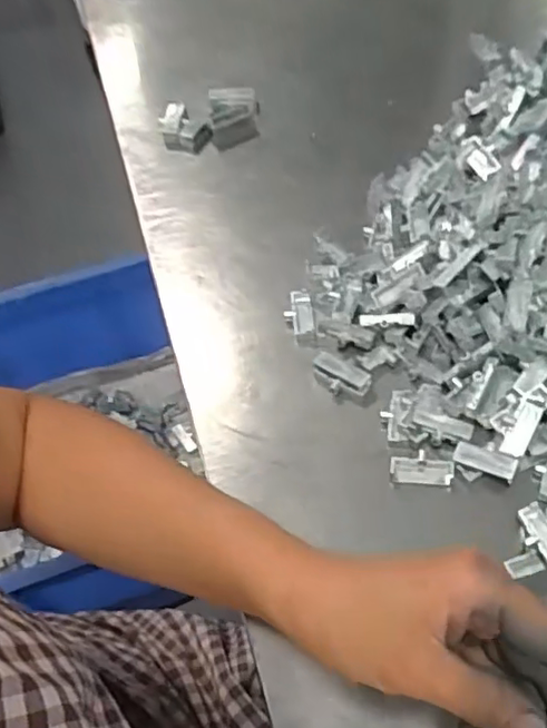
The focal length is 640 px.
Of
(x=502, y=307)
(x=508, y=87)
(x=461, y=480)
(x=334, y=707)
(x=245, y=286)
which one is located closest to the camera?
(x=334, y=707)

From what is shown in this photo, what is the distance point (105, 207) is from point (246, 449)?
1761 millimetres

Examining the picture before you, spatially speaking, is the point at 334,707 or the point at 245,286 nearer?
the point at 334,707

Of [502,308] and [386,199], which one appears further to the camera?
[386,199]

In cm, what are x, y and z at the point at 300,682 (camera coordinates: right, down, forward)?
(1.3, 16.3, 29.9)

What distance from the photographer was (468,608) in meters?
0.199

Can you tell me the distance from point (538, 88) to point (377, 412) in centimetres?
29.2

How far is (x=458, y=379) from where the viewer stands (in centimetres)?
38.9

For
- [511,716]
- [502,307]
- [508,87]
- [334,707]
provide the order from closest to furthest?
[511,716], [334,707], [502,307], [508,87]

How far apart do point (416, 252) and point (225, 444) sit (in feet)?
0.587

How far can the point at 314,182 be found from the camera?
0.539 meters

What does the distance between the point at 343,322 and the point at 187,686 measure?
275 mm

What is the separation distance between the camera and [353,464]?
0.373m

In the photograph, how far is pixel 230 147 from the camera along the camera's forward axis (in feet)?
1.871

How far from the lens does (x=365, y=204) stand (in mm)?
506

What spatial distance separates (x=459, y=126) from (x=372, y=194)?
10.2 cm

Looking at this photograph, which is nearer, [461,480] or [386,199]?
[461,480]

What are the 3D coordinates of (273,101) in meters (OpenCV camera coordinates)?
(0.006, -0.199, 0.595)

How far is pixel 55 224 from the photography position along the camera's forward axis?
2.024 meters

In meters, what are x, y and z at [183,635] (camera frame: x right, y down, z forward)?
(-0.071, 0.212, 0.473)

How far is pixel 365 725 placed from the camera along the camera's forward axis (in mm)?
287

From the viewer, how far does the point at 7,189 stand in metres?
1.973

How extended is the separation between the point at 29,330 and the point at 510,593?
0.740 meters
